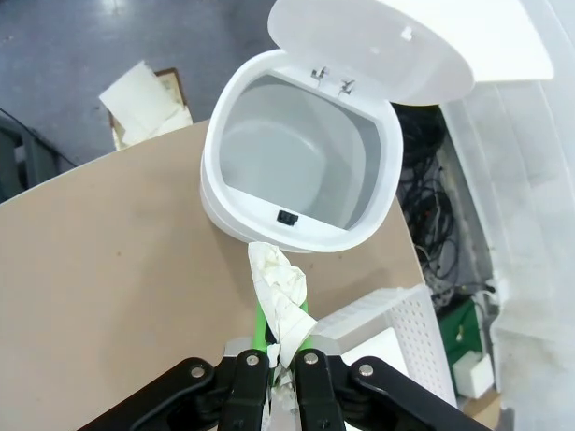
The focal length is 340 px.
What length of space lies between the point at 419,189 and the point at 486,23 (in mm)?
994

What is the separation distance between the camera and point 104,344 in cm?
28.5

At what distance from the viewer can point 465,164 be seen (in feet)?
4.596

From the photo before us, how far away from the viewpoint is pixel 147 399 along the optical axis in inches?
3.05

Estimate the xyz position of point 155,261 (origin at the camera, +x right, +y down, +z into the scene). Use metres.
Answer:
(-0.126, 0.043, 0.307)

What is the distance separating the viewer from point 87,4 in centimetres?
110.5

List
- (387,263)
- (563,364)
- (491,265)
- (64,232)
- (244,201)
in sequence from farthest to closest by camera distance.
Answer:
(491,265)
(563,364)
(387,263)
(64,232)
(244,201)

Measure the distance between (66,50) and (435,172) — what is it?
67.35 inches

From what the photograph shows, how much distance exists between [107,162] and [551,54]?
4.235 ft

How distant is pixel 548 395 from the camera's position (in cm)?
109.4

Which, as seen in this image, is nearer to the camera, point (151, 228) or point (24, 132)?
point (151, 228)

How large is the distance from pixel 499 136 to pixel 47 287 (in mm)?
1471

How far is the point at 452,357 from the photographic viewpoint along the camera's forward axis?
121.4 centimetres

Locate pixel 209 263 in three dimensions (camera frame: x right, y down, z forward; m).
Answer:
(-0.075, 0.046, 0.322)

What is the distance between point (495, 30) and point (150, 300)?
0.707 m

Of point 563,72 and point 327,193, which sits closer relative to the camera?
point 327,193

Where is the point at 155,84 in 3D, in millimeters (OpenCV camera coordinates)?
(-418, -416, 971)

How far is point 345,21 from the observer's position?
143 mm

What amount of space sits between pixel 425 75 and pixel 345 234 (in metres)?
0.111

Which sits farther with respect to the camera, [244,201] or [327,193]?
[327,193]

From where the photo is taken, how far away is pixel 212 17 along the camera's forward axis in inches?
49.61

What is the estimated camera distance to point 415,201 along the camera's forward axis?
1.413 meters

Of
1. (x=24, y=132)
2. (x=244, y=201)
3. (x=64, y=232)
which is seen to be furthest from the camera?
(x=24, y=132)
